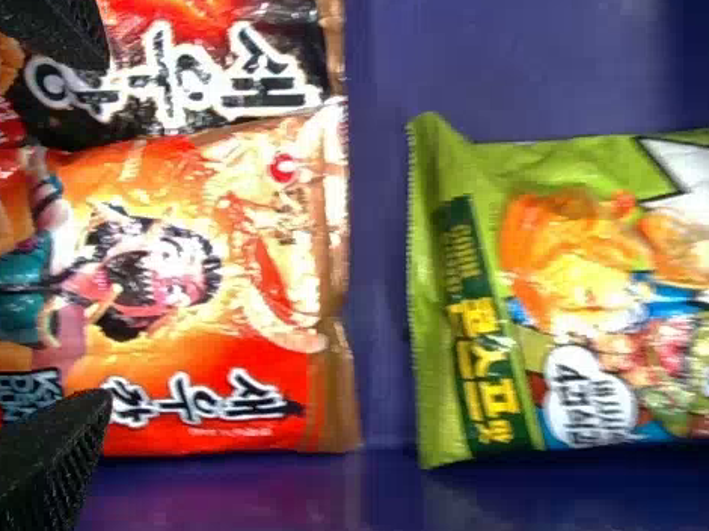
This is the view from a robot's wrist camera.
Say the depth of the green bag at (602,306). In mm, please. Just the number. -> 255
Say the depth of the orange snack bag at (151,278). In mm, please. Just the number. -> 261
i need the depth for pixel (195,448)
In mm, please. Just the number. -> 292
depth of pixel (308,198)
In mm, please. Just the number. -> 269
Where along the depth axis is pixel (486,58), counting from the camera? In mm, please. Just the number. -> 303
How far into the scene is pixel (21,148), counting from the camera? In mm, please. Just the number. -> 281
